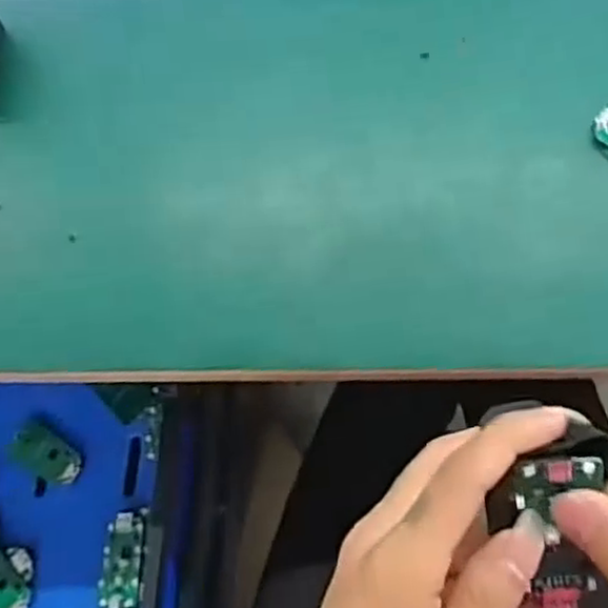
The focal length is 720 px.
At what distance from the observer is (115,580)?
58.9 centimetres

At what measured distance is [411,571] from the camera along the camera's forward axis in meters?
0.251

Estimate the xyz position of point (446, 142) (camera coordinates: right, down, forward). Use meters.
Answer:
(0.117, -0.131, 0.556)

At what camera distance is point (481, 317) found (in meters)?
0.591

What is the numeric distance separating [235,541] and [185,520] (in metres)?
0.137

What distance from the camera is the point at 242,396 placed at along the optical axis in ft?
2.357

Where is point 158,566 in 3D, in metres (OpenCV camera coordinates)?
(-0.090, 0.167, 0.520)

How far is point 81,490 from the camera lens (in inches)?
24.25

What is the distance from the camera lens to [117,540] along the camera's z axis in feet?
1.967

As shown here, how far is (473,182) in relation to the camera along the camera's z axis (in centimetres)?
56.4

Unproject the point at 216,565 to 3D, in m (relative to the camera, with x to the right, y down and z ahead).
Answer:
(-0.066, 0.213, 0.659)

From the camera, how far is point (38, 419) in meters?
0.633

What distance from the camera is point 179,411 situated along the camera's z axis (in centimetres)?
56.8

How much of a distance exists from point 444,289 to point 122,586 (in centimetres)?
33.0
